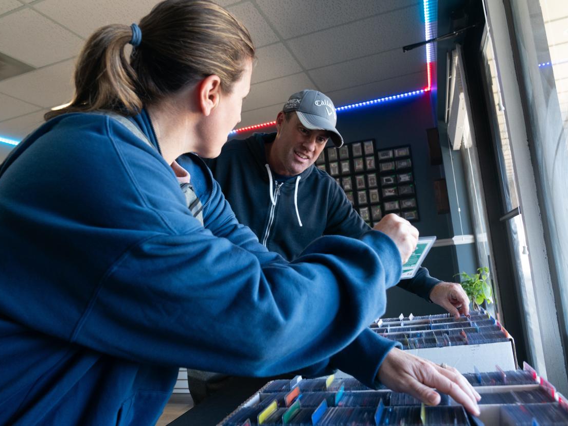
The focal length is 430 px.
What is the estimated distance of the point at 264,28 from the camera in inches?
123

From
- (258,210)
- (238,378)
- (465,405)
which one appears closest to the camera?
(465,405)

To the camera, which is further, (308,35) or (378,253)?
(308,35)

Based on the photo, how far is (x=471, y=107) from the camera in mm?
2468

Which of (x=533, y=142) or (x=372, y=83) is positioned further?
(x=372, y=83)

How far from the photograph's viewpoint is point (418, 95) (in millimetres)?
4898

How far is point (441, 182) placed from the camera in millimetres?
4344

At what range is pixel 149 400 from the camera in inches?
25.0

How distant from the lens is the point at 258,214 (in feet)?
5.83

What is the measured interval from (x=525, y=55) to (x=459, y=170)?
3.35 meters

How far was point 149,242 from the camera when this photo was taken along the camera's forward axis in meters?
0.49

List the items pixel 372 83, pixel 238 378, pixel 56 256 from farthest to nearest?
pixel 372 83 > pixel 238 378 > pixel 56 256

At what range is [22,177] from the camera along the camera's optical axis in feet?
1.74

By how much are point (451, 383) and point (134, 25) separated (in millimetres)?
761

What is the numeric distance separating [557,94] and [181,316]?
1.04m

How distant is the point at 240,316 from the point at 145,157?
24 centimetres

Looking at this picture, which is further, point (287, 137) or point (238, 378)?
point (287, 137)

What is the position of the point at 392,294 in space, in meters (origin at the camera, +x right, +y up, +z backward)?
(1.21, -0.90, -4.83)

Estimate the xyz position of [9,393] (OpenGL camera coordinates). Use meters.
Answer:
(-0.33, -0.22, -0.52)

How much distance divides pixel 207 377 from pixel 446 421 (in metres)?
0.65

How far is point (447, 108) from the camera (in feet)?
13.7

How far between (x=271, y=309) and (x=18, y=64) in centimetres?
374

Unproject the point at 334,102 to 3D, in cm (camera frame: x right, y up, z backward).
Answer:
(57, 124, -487)
